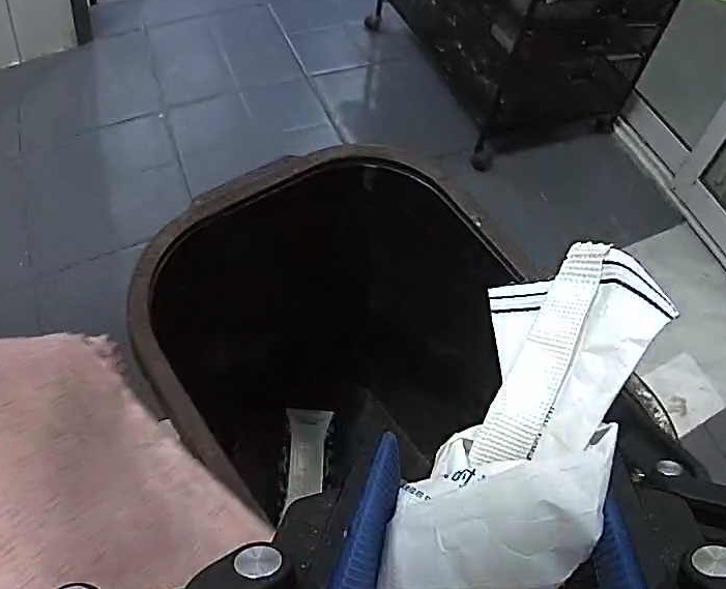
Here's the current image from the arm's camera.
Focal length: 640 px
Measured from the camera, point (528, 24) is 89.2 centimeters away.
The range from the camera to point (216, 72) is 121.1 centimeters.
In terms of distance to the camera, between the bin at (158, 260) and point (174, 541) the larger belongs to the bin at (158, 260).
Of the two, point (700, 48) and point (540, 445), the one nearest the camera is point (540, 445).
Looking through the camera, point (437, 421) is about 55.3 centimeters away.
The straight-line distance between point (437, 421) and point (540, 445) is 45.6 centimeters.
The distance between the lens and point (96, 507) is 12.9 centimeters.
